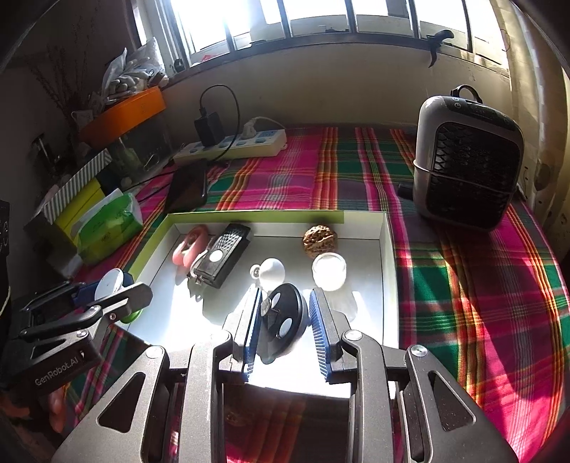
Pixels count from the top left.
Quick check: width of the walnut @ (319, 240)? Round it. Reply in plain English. 0.03 meters, roughly.
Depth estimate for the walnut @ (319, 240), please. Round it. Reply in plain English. It's 0.18 meters away.
